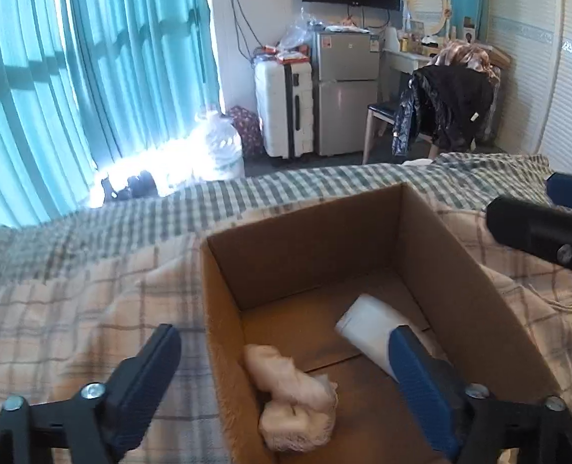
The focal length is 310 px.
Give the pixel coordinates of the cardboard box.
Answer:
[220, 329]

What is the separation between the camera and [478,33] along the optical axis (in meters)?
1.803

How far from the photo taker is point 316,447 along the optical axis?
200 millimetres

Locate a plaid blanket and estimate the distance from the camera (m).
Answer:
(45,329), 0.273 m

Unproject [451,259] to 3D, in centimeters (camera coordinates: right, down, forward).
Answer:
(12.5, 2.0, 20.9)

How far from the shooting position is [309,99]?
163.1cm

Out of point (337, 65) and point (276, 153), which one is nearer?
point (337, 65)

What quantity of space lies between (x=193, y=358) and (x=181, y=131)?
2.050 meters

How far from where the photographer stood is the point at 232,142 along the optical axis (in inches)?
57.84

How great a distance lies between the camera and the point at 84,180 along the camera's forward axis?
5.004 ft

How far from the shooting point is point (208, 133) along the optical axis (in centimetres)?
142.9

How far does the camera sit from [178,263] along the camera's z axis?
0.325 metres

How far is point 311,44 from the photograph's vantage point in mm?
1533

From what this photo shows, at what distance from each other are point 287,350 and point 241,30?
1966mm

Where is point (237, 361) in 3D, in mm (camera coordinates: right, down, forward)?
(-36, 96, 213)

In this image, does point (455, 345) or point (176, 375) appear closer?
point (455, 345)

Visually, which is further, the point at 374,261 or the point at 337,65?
the point at 337,65

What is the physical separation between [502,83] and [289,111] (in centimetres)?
180.3

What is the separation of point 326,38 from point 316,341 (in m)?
1.683
